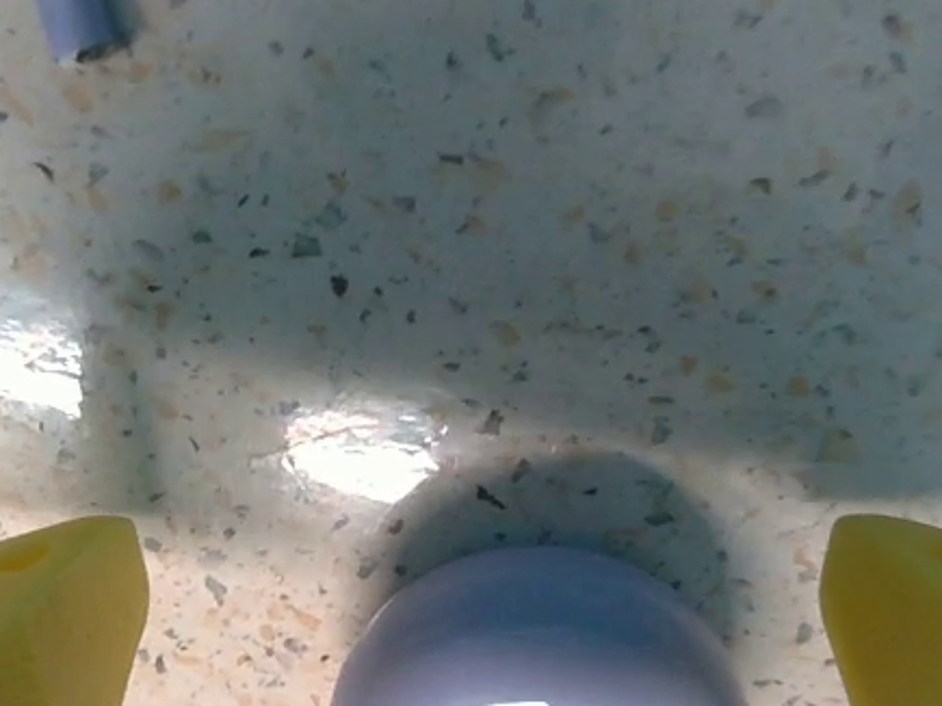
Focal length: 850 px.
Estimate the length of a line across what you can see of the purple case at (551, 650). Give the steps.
True size ≈ 4.3 cm
Edges: (354, 650), (722, 650)
Size in pixels = 722 - 354 = 368 px
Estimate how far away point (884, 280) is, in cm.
9.4
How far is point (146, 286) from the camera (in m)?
0.094
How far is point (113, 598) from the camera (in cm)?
8.8
